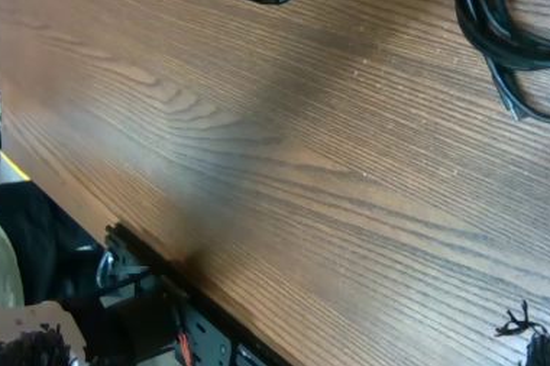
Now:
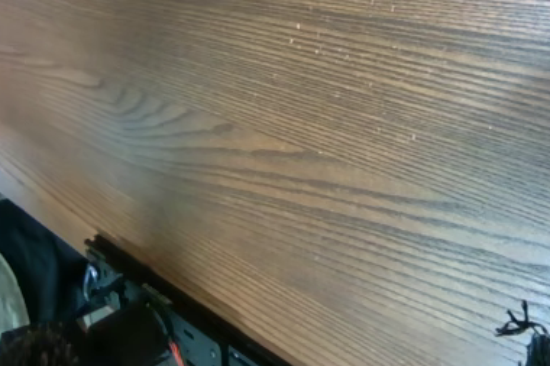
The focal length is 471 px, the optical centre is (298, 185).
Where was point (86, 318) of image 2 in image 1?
[102, 300]
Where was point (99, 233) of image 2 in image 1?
[120, 221]
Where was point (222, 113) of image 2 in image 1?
[275, 126]
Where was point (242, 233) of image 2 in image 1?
[272, 239]
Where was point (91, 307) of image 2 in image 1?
[105, 291]
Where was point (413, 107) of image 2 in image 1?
[459, 147]
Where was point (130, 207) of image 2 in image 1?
[161, 201]
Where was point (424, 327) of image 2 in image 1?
[436, 345]
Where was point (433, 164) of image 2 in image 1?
[469, 198]
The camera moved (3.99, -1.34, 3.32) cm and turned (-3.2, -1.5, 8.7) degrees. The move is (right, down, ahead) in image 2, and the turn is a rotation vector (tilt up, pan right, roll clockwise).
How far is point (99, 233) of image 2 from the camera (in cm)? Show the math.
Match in image 1: (120, 221)
Lens distortion: small
Without the rotation = (120, 221) rotated by (3.2, 1.5, -8.7) degrees = (140, 220)
Disparity in x = 140 − 99 = 41 px
Pixels from centre = 140 − 298 = -158 px
Depth = (focal length × move right − pixels from centre × move ahead) ÷ disparity = (471 × 3.99 − (-158) × 3.32) ÷ 41 = (1879.29 − (-524.56)) ÷ 41 = 2403.85 ÷ 41 = 58.6 cm
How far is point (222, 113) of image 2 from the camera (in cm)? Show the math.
Match in image 1: (275, 126)
Lens distortion: small
Without the rotation = (275, 126) rotated by (3.2, 1.5, -8.7) degrees = (276, 103)
Disparity in x = 276 − 222 = 54 px
Pixels from centre = 276 − 298 = -22 px
Depth = (focal length × move right − pixels from centre × move ahead) ÷ disparity = (471 × 3.99 − (-22) × 3.32) ÷ 54 = (1879.29 − (-73.04)) ÷ 54 = 1952.33 ÷ 54 = 36.2 cm
